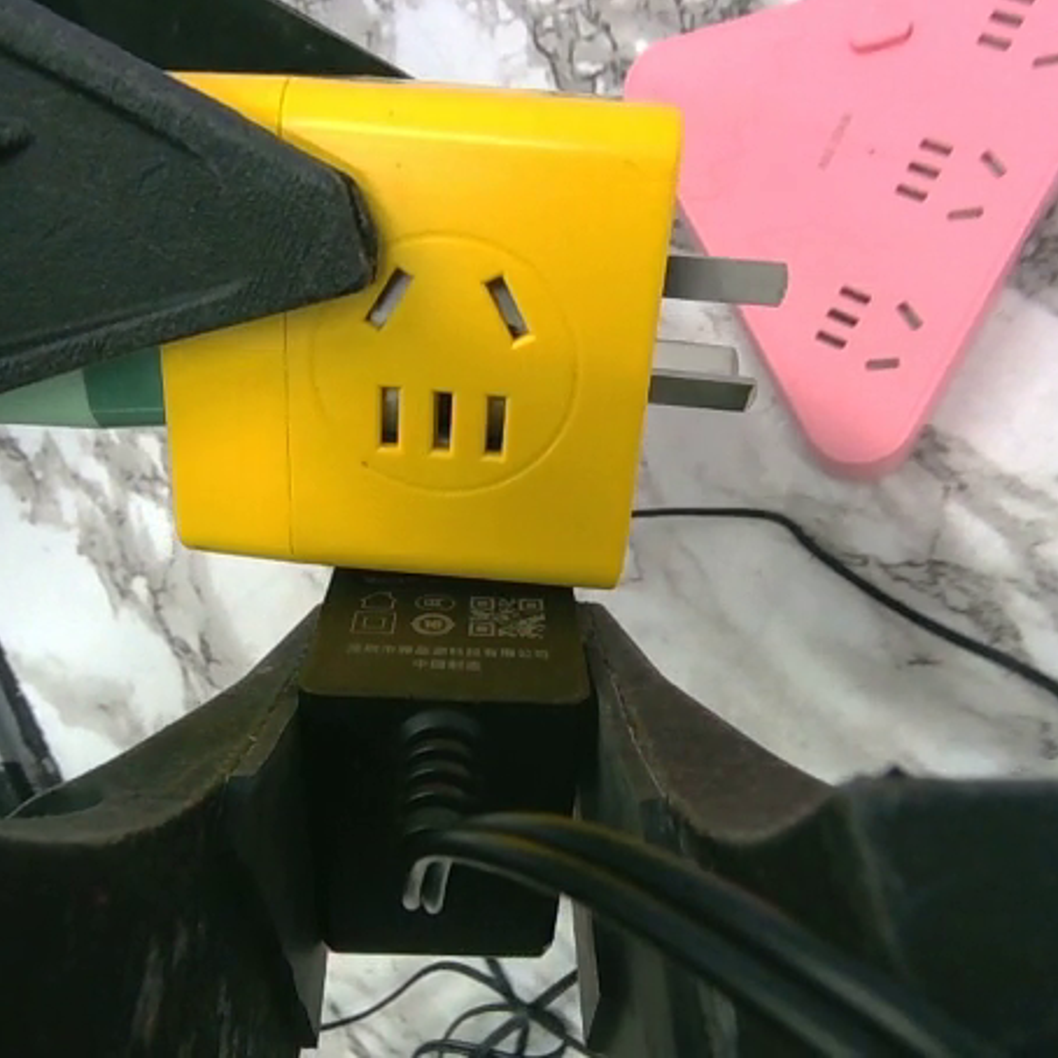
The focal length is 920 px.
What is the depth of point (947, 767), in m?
0.232
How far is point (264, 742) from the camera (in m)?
0.089
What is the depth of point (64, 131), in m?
0.089
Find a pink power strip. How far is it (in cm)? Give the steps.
Pixel: (884, 131)
Opposite edges: (695, 32), (1032, 222)
Size in the image = sqrt((1032 - 695)^2 + (222 - 32)^2) = 387 px
Physical size: about 10.4 cm
Depth = focal length * physical size / size in the image = 920 * 10.4 / 387 = 24.7 cm
